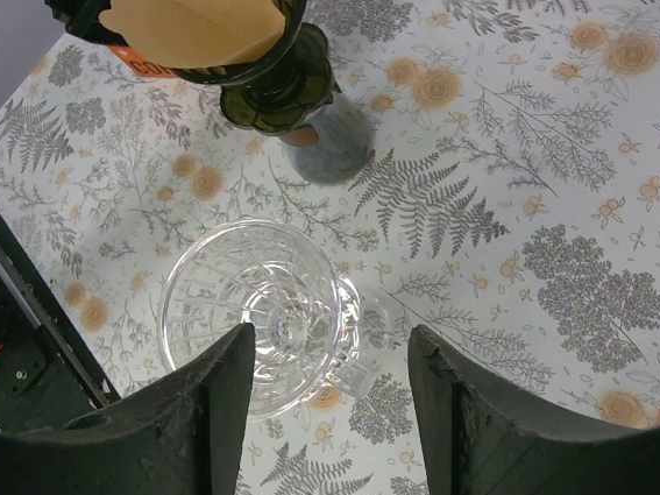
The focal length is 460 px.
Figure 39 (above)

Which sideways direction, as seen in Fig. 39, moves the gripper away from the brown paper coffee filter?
right

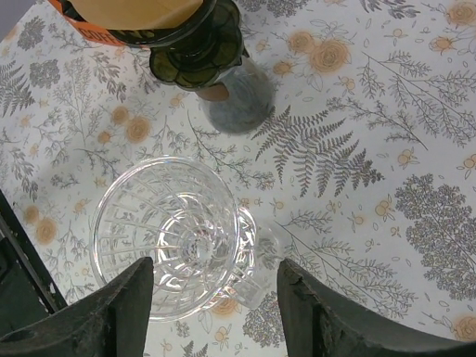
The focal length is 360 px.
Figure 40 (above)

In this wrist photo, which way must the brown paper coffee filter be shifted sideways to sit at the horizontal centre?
right

